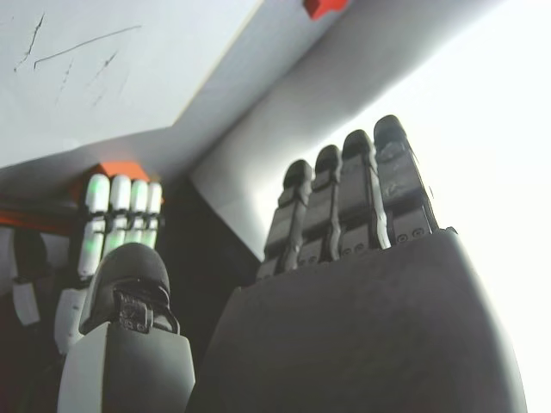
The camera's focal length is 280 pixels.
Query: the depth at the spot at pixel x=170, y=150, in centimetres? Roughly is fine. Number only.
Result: 39
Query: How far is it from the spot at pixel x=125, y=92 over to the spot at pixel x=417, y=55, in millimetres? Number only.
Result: 290
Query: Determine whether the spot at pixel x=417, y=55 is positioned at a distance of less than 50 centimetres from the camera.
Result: Yes
